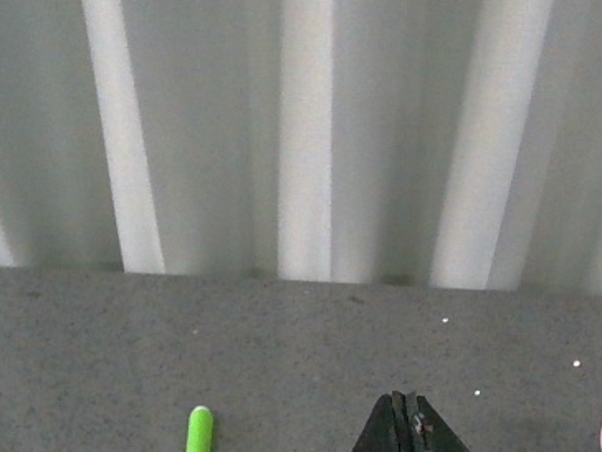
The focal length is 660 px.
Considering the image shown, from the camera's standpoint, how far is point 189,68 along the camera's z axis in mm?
534

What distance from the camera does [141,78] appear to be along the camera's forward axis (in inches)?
20.09

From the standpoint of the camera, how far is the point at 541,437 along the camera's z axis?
0.447 meters

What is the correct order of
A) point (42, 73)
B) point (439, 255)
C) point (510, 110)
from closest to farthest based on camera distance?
point (510, 110)
point (42, 73)
point (439, 255)

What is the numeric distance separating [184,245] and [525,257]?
316mm

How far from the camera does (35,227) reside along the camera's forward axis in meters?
0.622

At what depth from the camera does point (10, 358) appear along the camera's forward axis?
50.8 cm

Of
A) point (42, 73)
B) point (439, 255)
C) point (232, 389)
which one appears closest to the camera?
point (232, 389)

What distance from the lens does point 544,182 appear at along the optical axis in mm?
577

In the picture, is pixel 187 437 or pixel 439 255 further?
pixel 439 255

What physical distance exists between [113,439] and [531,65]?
0.401 meters

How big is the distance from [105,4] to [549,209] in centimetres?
40.7

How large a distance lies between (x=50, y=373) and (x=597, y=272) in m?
0.501

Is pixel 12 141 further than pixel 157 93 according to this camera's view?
Yes

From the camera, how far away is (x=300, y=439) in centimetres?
44.1

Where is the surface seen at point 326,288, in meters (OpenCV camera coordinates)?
(0.024, 0.058, 0.605)

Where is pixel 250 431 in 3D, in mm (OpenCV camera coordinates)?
(-35, 141, 446)

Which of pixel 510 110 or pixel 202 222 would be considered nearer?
pixel 510 110

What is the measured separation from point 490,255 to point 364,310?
0.125 meters

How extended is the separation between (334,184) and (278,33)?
12.5 centimetres

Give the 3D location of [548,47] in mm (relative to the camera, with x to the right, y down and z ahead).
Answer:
(185, -133, 495)

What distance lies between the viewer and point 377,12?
0.494m

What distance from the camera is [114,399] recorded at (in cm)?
47.0
